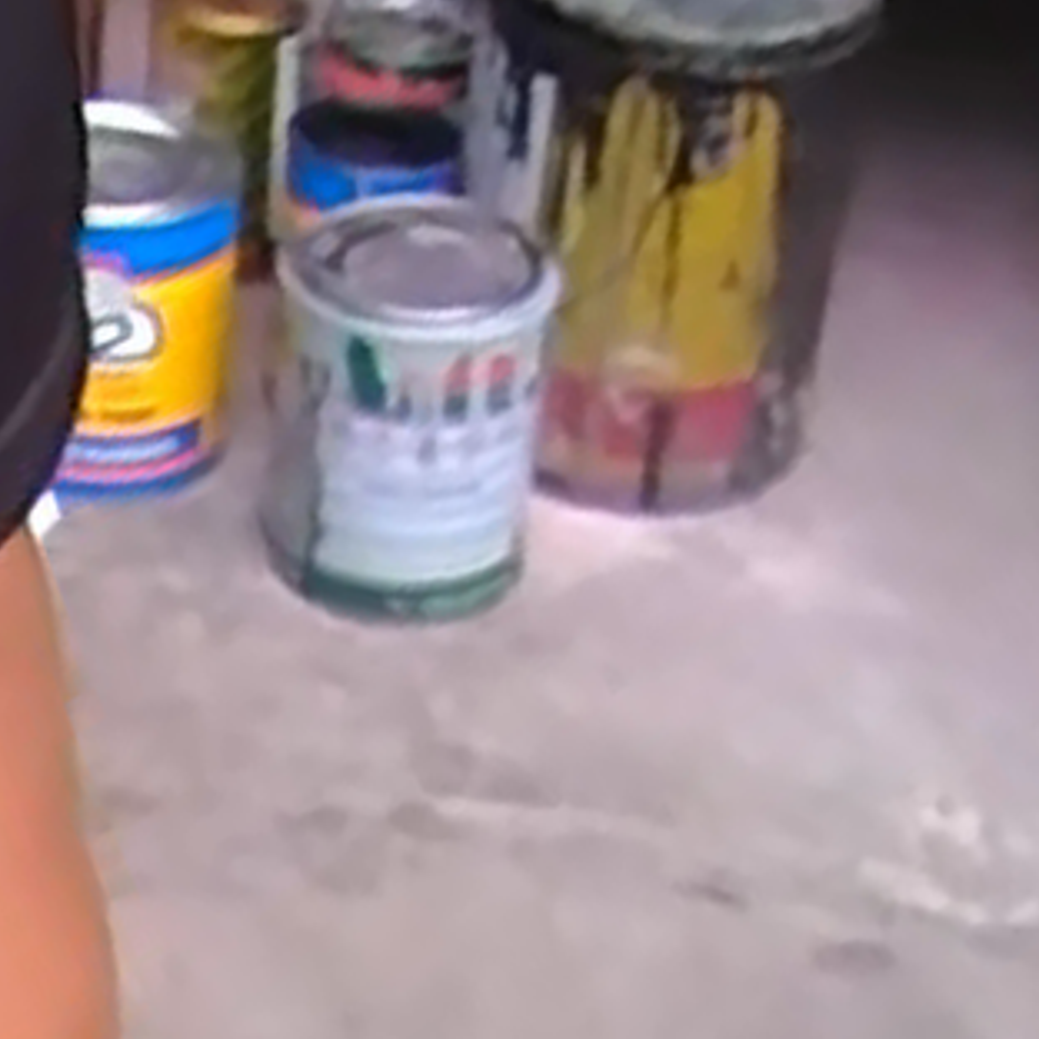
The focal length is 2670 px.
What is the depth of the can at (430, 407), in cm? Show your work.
Endpoints: (411, 196), (411, 621)
Real size: about 16.6 cm
Size in pixels = 621 - 196 = 425 px
Distance from the camera = focal length * real size / size in pixels = 2670 * 16.6 / 425 = 104.3 cm
